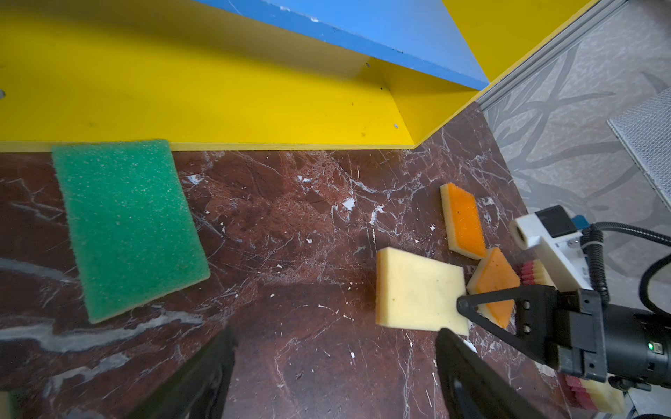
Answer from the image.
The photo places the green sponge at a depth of 16.7 cm.
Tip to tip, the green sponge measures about 11.7 cm.
